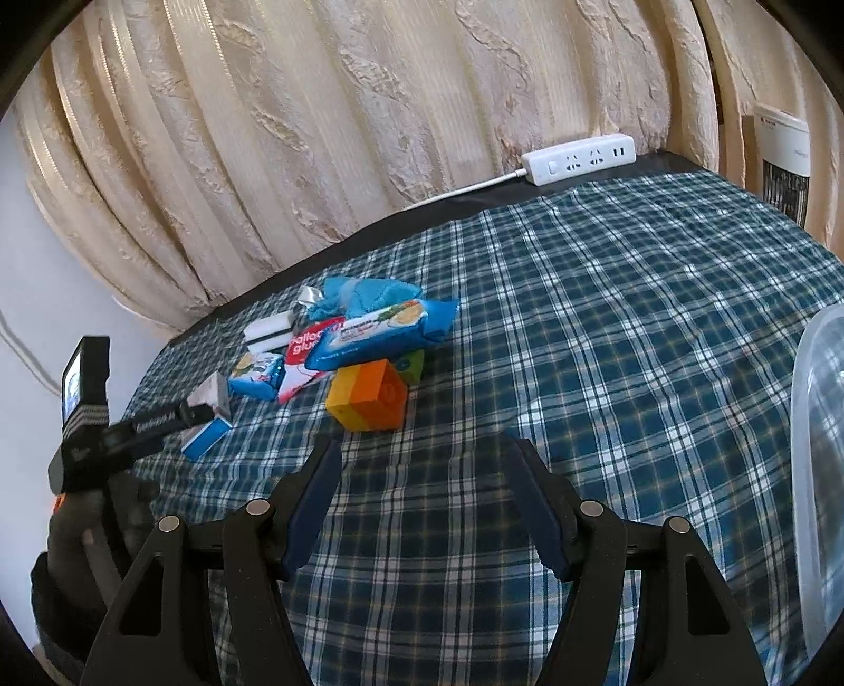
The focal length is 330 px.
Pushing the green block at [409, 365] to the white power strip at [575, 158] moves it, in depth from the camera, farther
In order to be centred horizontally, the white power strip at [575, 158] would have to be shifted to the left.
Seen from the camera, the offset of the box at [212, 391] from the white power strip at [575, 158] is 43.6 centimeters to the left, 31.3 centimeters down and 6.0 centimeters back.
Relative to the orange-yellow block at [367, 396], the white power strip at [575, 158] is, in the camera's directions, 24.3 centimeters to the right, 29.8 centimeters up and 17.0 centimeters forward.
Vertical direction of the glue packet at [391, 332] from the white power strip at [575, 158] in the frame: down
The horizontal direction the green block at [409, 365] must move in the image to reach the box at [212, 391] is left.
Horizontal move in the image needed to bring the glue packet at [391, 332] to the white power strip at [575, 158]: right.
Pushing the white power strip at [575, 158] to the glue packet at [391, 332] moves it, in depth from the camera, closer
